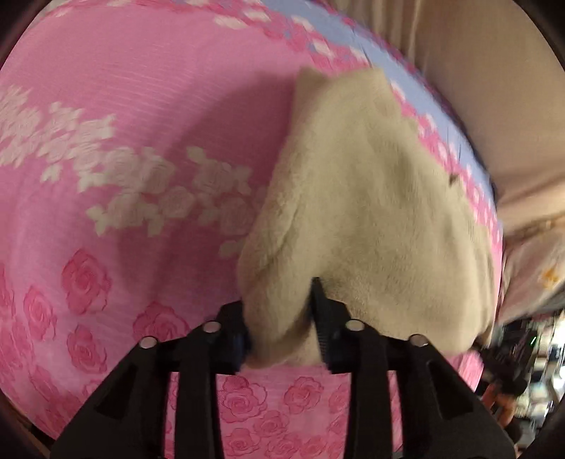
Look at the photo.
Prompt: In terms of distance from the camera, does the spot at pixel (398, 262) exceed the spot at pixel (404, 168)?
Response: no

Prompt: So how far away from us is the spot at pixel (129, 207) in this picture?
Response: 0.097 metres

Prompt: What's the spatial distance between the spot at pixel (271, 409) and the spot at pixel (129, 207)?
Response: 0.154 metres

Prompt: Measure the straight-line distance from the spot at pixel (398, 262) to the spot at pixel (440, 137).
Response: 0.344 metres

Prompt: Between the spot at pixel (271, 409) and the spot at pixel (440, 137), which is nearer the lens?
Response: the spot at pixel (271, 409)

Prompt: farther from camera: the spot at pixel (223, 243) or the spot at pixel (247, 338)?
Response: the spot at pixel (223, 243)

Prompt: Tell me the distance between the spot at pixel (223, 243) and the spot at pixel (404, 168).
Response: 0.183 metres

